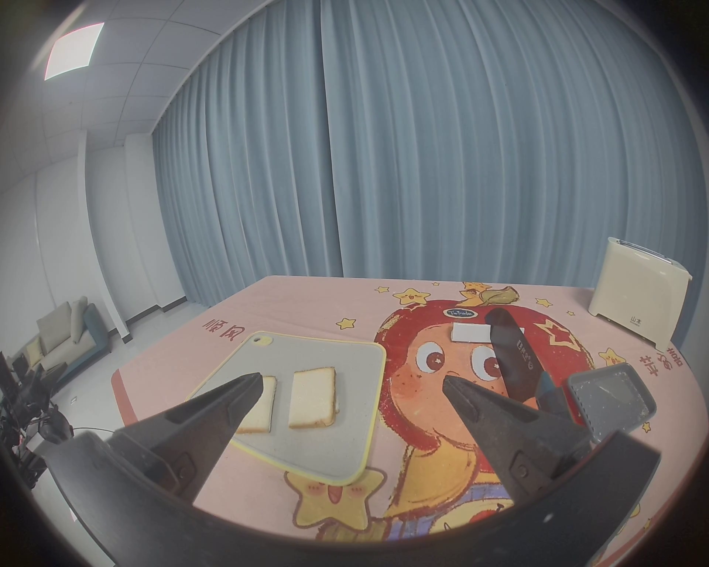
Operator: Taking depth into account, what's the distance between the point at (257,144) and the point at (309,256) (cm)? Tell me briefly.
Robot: Taking depth into account, the point at (257,144) and the point at (309,256) are 87.7 centimetres apart.
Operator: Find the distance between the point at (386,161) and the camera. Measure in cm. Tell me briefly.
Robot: Relative to the camera, the point at (386,161) sits at a depth of 83.8 centimetres.
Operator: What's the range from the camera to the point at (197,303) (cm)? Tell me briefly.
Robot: Looking through the camera, the point at (197,303) is about 243.2 centimetres away.
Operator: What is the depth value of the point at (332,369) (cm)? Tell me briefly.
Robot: The camera sees the point at (332,369) at a depth of 23.4 centimetres.
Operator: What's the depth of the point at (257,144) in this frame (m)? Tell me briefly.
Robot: Looking through the camera, the point at (257,144) is about 1.045 metres away.
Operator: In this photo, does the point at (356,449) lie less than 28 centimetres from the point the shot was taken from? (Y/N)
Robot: Y.
